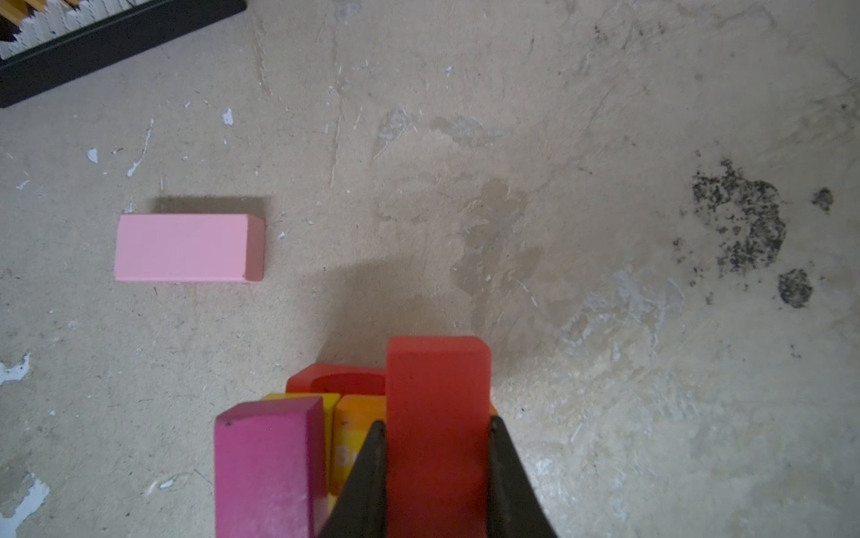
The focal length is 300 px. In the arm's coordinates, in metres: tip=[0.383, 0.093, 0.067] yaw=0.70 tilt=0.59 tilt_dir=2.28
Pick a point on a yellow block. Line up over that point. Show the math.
Yellow block: pixel (329, 398)
Where the gripper would land: (425, 441)
Gap right in the picture ≈ -0.035 m
Gap up in the picture ≈ 0.008 m
Picture right, in the arm's axes = (cos(yaw), sin(yaw)) = (cos(0.70), sin(0.70)) = (0.765, 0.644)
Picture up, in the arm's axes = (-sin(yaw), cos(yaw)) = (-0.644, 0.765)
Move = gap right × picture right + gap up × picture up = -0.035 × (0.765, 0.644) + 0.008 × (-0.644, 0.765) = (-0.032, -0.016) m
Target = tip + move = (0.383, 0.093) + (-0.032, -0.016) = (0.351, 0.077) m
Length of the move = √((-0.032)² + (-0.016)²) = 0.036 m
Lined up to begin with (within 0.02 m)? 0.036 ≥ 0.02, so no
